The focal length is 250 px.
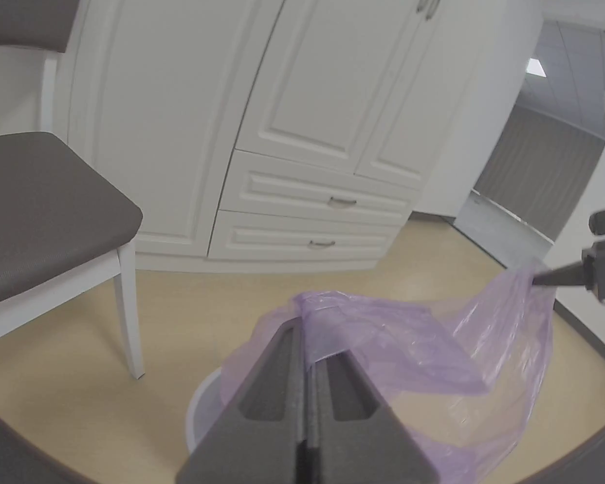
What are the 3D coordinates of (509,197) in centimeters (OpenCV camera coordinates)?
(523.8, -91.3, 518.3)

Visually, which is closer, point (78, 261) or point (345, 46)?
point (78, 261)

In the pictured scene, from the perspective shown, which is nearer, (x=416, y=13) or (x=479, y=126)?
(x=416, y=13)

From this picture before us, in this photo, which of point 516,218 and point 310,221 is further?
point 516,218

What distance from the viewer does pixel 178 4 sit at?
33.2 cm

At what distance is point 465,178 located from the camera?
2.071 meters

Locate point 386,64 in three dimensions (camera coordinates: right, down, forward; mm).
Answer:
(242, -496, 579)

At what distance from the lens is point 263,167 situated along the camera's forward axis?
0.655 m

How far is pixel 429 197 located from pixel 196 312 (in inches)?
78.16

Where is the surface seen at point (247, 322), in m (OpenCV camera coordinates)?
(-0.161, 0.243, 0.746)

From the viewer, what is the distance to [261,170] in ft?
2.161

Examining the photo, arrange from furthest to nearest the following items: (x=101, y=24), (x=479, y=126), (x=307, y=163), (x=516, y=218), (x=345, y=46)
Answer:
(x=516, y=218) > (x=479, y=126) > (x=307, y=163) > (x=345, y=46) > (x=101, y=24)

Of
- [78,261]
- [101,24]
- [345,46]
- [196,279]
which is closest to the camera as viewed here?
[78,261]

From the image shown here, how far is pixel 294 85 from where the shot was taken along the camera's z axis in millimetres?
538

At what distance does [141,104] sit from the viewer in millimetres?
438

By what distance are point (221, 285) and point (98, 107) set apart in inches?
24.39

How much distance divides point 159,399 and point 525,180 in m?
7.447

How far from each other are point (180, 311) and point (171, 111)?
0.531m

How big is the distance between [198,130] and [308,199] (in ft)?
1.283

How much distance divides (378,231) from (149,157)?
0.869 meters

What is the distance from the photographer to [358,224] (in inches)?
37.82

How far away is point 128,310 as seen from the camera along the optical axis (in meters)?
0.362

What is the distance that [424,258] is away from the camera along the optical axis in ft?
5.035
